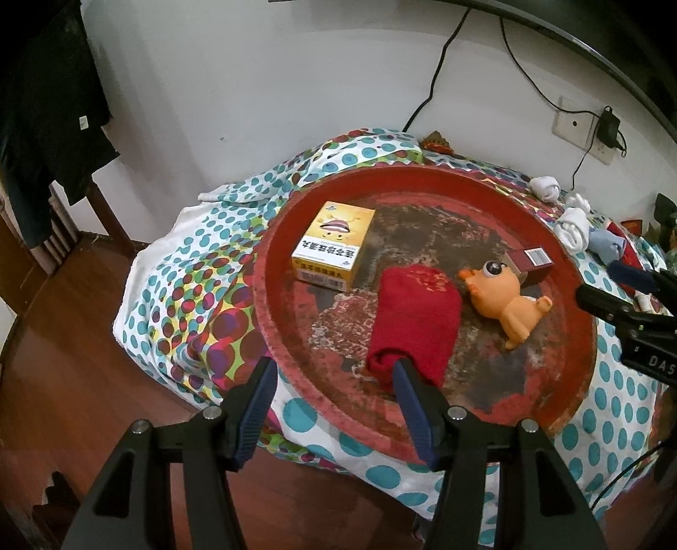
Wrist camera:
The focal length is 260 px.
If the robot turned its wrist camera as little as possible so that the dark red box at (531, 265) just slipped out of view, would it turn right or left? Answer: left
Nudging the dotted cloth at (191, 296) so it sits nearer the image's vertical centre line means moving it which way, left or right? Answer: right
